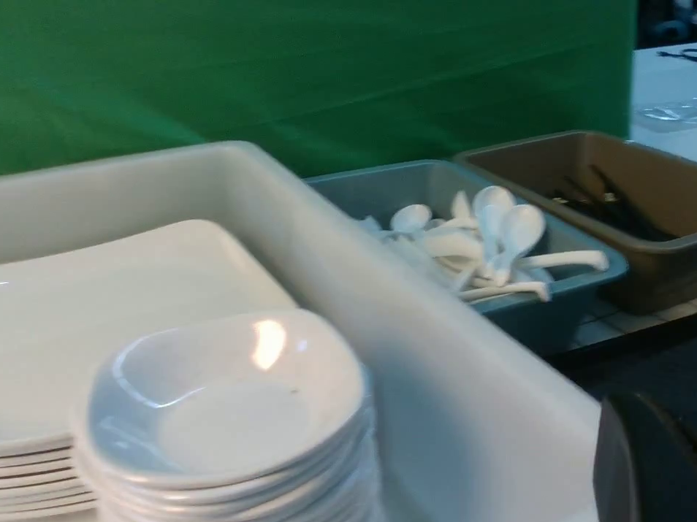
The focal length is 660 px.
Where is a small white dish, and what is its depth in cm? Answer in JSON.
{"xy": [229, 393], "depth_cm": 33.4}
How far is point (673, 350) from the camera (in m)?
0.562
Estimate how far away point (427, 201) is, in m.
0.734
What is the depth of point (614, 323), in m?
0.611
